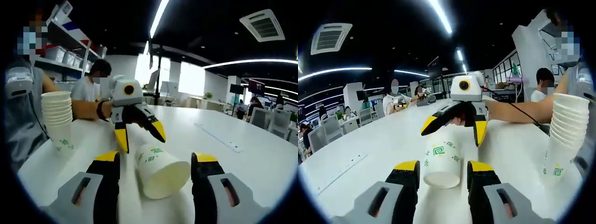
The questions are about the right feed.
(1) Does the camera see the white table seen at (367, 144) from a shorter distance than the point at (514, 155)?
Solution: no
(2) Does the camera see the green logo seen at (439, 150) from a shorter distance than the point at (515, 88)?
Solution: yes
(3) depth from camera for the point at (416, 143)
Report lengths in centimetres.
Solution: 29.7 cm
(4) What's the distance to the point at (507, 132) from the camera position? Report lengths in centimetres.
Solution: 26.8 cm
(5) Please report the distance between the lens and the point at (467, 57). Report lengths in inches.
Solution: 176.8 in
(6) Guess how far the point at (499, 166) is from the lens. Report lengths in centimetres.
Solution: 14.9 cm
